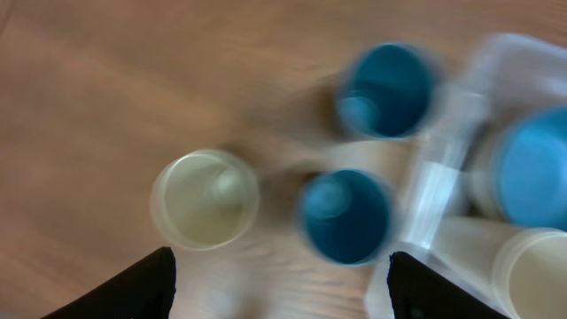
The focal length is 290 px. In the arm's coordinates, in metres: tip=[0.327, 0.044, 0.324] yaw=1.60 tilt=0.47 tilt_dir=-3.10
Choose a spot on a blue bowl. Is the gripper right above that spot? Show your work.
Blue bowl: pixel (530, 169)
Where the gripper would land: (285, 186)
Gap right in the picture ≈ 0.336 m
Gap up in the picture ≈ 0.028 m
Picture right, in the arm's axes = (cos(yaw), sin(yaw)) = (cos(1.60), sin(1.60)) = (-0.029, 1.000)
Picture up, in the arm's axes = (-sin(yaw), cos(yaw)) = (-1.000, -0.029)
Move = gap right * picture right + gap up * picture up = 0.336 * (-0.029, 1.000) + 0.028 * (-1.000, -0.029) = (-0.038, 0.335) m
New position = tip + move = (0.327, 0.044) + (-0.038, 0.335) = (0.289, 0.379) m
Length of the move = sqrt((-0.038)^2 + 0.335^2) = 0.337 m
Lined up (within 0.02 m)? 0.337 >= 0.02, so no
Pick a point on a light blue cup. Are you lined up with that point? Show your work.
Light blue cup: pixel (384, 96)
Where the gripper would land: (285, 186)
Gap right in the picture ≈ 0.129 m
Gap up in the picture ≈ 0.122 m
Picture right, in the arm's axes = (cos(yaw), sin(yaw)) = (cos(1.60), sin(1.60)) = (-0.029, 1.000)
Picture up, in the arm's axes = (-sin(yaw), cos(yaw)) = (-1.000, -0.029)
Move = gap right * picture right + gap up * picture up = 0.129 * (-0.029, 1.000) + 0.122 * (-1.000, -0.029) = (-0.126, 0.125) m
New position = tip + move = (0.327, 0.044) + (-0.126, 0.125) = (0.201, 0.169) m
Length of the move = sqrt((-0.126)^2 + 0.125^2) = 0.177 m
Lined up (within 0.02 m)? 0.177 >= 0.02, so no
